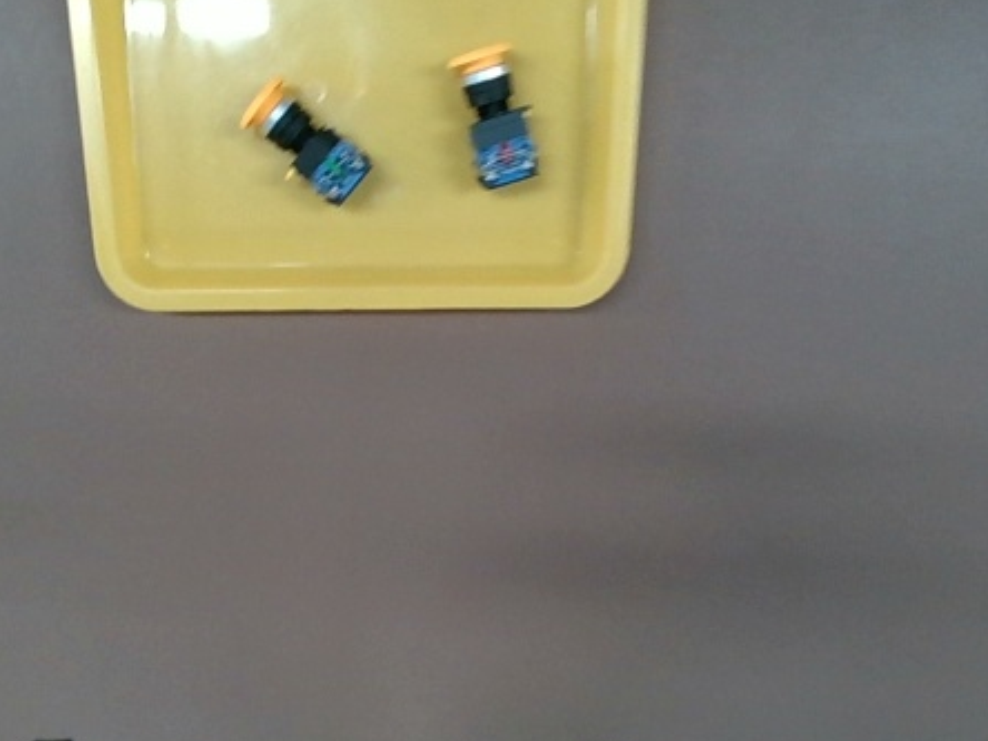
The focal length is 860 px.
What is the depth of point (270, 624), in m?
0.648
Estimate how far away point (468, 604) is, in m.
0.639
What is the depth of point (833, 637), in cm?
64.3
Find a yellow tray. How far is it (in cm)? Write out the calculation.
Pixel: (190, 5)
Endpoints: (81, 113), (637, 113)
Size in the image = 637 − 81 = 556 px
Actual size ≈ 33.4 cm
Depth = focal length × actual size ÷ size in the image = 860 × 33.4 ÷ 556 = 51.7 cm
